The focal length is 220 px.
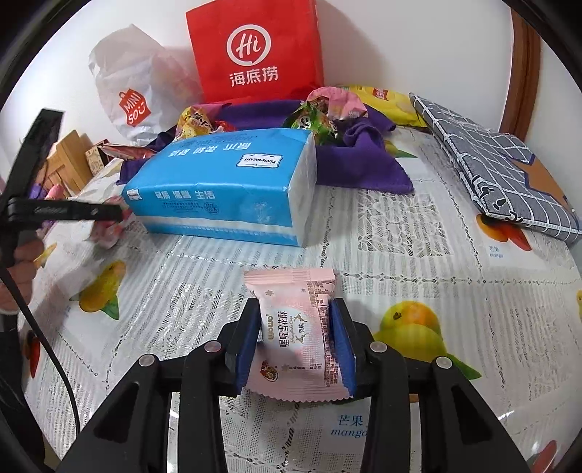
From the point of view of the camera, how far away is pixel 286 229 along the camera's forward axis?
0.143 m

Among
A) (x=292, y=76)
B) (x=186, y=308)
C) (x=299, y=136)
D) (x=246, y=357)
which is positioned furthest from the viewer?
(x=292, y=76)

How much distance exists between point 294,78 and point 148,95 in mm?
299

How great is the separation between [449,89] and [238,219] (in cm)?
51.7

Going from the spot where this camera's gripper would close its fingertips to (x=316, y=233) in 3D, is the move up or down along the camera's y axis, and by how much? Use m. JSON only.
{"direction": "up", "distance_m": 0.047}

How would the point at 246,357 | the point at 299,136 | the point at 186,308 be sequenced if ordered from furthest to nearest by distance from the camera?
the point at 299,136, the point at 186,308, the point at 246,357

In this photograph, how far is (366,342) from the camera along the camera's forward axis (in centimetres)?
8.0

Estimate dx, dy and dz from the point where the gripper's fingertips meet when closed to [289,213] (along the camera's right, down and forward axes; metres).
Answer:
(-0.004, -0.056, 0.002)

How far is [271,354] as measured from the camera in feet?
0.323

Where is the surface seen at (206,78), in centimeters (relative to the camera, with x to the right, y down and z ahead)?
(-17.2, -32.6, 31.5)

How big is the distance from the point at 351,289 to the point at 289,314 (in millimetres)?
48

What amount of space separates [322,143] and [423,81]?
0.350 meters

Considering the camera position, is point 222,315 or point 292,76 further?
point 292,76

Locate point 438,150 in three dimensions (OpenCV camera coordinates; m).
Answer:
(0.208, -0.141, 0.256)

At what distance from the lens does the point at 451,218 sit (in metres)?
0.164

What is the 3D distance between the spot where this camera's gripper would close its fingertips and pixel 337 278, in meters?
0.033

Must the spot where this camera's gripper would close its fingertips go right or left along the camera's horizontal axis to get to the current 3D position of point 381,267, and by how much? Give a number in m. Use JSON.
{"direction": "right", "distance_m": 0.057}

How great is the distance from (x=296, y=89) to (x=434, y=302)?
368mm

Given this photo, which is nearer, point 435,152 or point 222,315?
point 222,315

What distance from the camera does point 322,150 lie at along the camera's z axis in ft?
0.604

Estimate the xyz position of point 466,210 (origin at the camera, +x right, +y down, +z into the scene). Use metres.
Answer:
(0.165, -0.035, 0.168)

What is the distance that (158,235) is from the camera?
185 mm

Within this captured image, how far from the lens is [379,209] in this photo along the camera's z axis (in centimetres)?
18.0

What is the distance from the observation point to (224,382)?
6.3cm

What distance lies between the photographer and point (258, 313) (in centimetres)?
10.4

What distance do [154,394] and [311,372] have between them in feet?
0.228

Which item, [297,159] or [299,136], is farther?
[299,136]
